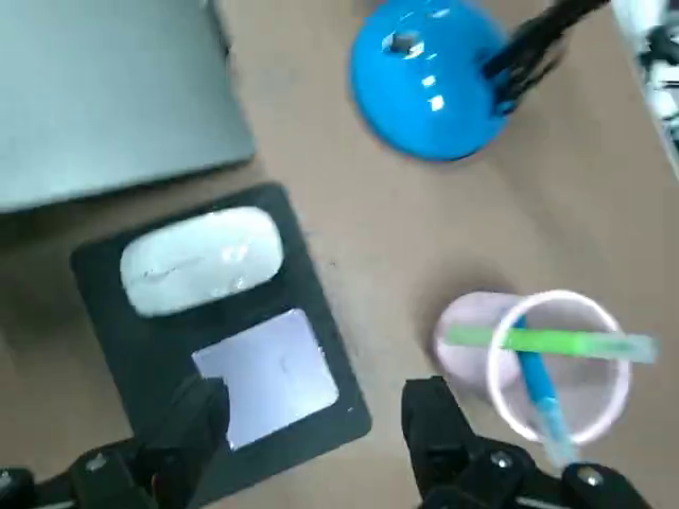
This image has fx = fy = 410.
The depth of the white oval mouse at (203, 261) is 10.4 in.
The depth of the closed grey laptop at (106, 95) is 9.2 in.
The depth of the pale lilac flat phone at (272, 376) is 11.4 in.
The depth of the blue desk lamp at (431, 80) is 12.0 in.
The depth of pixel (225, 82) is 10.4 in.
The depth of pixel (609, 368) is 10.0 in.
